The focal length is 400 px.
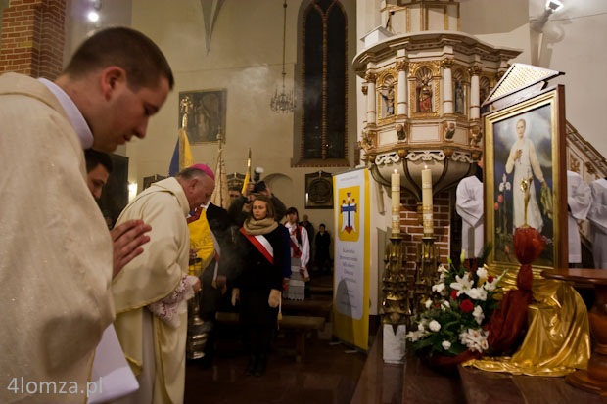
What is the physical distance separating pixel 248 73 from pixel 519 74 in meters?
9.84

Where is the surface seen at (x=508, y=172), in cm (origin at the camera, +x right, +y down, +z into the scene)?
(144, -21, 281)

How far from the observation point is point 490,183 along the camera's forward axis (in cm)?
298

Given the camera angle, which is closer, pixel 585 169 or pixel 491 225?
pixel 491 225

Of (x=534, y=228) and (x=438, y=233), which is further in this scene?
(x=438, y=233)

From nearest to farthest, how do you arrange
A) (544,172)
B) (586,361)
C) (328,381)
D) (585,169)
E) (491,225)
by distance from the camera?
(586,361), (544,172), (491,225), (328,381), (585,169)

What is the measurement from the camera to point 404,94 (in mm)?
4055

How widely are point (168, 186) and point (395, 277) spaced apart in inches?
85.5

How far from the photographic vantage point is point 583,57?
20.0 ft

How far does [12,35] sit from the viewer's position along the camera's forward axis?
4445 mm

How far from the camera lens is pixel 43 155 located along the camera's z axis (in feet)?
2.30

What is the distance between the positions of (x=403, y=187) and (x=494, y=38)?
8.33 feet

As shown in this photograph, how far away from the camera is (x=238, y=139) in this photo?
11125 millimetres

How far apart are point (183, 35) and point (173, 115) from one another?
7.58ft

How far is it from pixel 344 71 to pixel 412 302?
9.21 metres

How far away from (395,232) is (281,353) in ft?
6.52

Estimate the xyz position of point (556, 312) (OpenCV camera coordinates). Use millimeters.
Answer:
(1428, 624, 2254)

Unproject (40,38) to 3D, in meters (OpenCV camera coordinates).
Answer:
(-2.90, -1.80, 4.40)

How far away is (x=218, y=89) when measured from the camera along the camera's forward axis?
10219 millimetres

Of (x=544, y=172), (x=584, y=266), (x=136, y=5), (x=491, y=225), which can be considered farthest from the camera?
(x=136, y=5)

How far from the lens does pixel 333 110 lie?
11.7 m

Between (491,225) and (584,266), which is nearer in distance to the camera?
(491,225)

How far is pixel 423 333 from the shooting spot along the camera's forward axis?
108 inches
